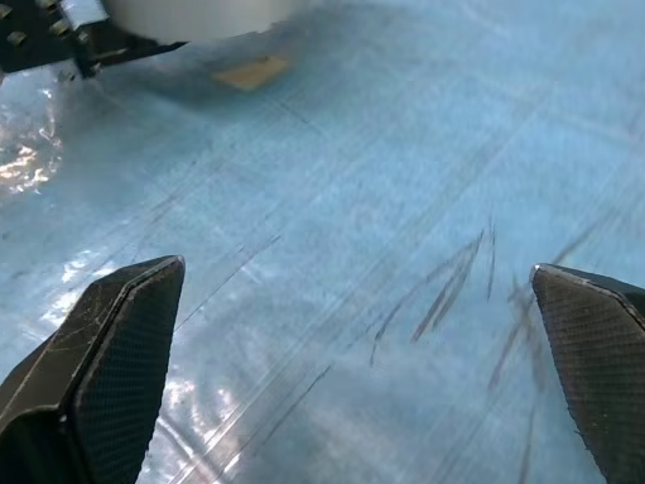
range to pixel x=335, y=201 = 6.2 inches
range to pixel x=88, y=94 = 9.0 inches
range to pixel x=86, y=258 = 6.4 inches
